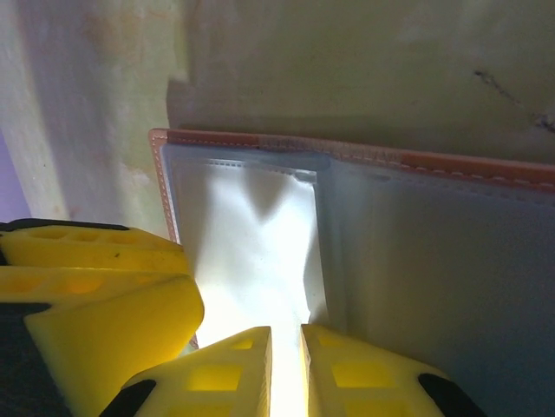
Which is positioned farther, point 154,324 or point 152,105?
point 152,105

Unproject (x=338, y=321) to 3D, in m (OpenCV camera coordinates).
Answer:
(0.016, 0.031, 0.092)

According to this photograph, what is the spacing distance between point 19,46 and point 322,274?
0.290 meters

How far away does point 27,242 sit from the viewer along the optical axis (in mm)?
107

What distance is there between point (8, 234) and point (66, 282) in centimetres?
4.8

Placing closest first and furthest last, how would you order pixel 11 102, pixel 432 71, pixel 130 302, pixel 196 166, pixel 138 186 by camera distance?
1. pixel 432 71
2. pixel 130 302
3. pixel 196 166
4. pixel 138 186
5. pixel 11 102

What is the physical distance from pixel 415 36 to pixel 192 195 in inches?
3.52

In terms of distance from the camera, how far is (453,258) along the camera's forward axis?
0.215ft

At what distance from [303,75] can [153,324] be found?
0.074 metres

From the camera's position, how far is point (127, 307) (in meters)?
0.081

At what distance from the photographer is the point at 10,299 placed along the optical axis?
7.2 cm

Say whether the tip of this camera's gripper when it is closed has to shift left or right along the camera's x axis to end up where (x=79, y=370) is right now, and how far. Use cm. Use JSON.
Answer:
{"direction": "left", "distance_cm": 4.4}

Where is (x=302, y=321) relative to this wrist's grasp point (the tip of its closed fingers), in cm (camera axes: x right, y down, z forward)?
(0.5, -0.2, 1.1)

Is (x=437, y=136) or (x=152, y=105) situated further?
(x=152, y=105)

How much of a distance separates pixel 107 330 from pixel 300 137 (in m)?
0.065

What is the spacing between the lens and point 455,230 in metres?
0.064

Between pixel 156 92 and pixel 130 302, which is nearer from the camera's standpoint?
pixel 130 302

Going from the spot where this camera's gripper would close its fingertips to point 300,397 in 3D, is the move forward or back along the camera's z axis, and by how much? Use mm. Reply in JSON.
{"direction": "forward", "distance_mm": 28}

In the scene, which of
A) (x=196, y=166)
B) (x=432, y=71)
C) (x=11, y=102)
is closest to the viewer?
(x=432, y=71)

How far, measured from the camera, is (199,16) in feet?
0.327

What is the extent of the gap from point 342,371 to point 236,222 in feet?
0.187

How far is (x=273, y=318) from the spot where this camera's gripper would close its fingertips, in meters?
0.022

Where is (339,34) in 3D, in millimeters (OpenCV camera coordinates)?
(13, -37, 71)

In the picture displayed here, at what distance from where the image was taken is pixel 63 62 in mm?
192

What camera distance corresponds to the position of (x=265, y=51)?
3.39 inches

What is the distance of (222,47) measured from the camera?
97mm

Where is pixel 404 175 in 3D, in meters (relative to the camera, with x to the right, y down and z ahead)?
(0.025, -0.007, 0.068)
